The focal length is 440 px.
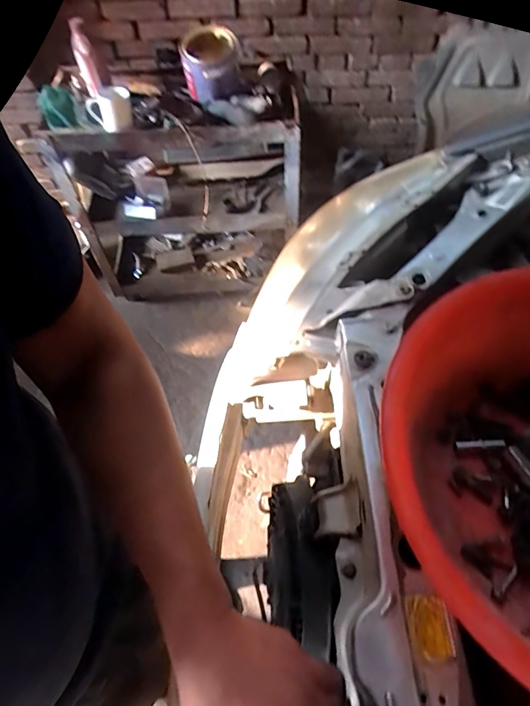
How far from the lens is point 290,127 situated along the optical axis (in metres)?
1.151

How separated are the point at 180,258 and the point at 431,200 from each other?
53.38 inches

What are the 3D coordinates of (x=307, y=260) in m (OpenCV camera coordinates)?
(0.062, -0.134, 0.640)

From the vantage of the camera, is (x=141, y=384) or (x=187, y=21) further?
(x=187, y=21)

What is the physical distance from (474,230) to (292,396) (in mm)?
325

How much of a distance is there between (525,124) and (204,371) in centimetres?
133.7

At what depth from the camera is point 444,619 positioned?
37.5 centimetres

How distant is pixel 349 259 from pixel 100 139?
916mm

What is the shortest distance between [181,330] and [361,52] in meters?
1.171

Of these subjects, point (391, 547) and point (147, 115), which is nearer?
point (391, 547)

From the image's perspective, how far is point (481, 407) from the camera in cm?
46.7

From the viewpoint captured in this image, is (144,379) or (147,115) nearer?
(144,379)

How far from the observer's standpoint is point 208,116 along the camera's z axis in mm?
1189

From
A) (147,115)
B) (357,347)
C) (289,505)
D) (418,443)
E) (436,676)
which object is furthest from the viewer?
(147,115)

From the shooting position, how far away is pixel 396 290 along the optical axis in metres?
0.557

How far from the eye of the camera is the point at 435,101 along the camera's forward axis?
1737mm

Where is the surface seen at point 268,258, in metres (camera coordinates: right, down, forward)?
(0.014, -0.365, 1.703)

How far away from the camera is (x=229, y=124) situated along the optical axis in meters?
1.167

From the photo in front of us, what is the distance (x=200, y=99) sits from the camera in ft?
3.949

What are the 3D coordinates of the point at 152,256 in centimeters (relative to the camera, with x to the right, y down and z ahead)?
(-45.7, -39.5, 179.4)

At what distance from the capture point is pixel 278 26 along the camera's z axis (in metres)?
1.459

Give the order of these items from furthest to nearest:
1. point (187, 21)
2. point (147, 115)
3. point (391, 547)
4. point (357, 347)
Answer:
point (187, 21) > point (147, 115) > point (357, 347) > point (391, 547)

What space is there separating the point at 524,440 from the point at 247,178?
1350mm
